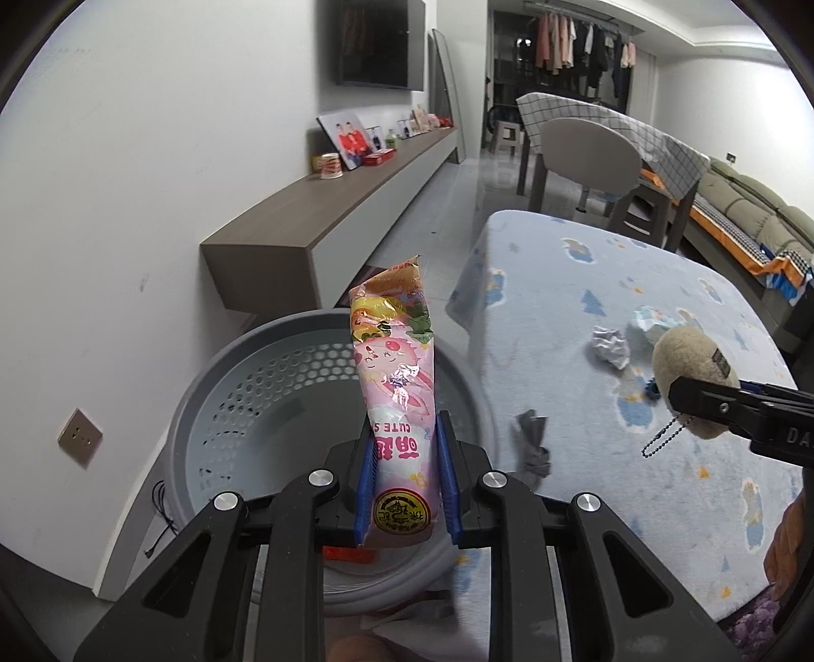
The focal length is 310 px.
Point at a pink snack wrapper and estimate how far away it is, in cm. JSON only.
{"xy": [397, 387], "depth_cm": 11.4}
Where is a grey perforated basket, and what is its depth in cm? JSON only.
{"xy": [244, 397], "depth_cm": 28.9}
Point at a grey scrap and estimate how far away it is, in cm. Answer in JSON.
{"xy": [534, 448], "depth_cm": 20.5}
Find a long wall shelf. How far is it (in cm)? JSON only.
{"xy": [356, 204], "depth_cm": 73.8}
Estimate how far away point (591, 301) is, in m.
0.356
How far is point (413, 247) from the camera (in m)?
1.340
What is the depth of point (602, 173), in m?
0.778
